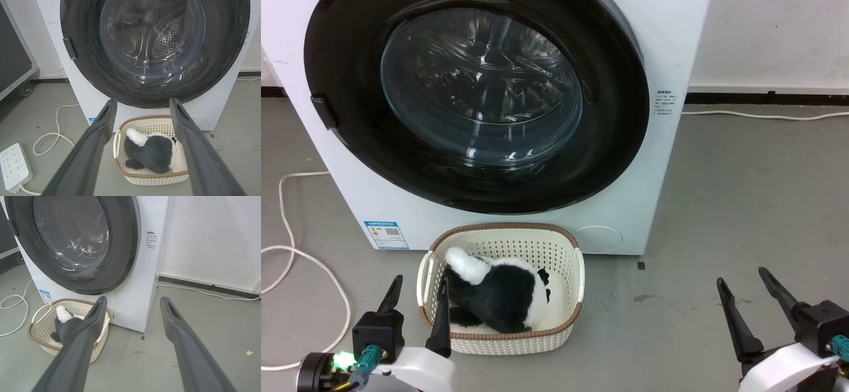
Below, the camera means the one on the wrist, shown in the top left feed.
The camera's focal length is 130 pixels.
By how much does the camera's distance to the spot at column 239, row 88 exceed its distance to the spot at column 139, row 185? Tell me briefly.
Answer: 34.6 cm.
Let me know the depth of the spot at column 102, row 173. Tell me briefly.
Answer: Estimated at 56.2 cm.
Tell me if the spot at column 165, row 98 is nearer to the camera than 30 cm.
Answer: no
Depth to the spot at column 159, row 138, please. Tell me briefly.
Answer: Somewhere near 51.0 cm.
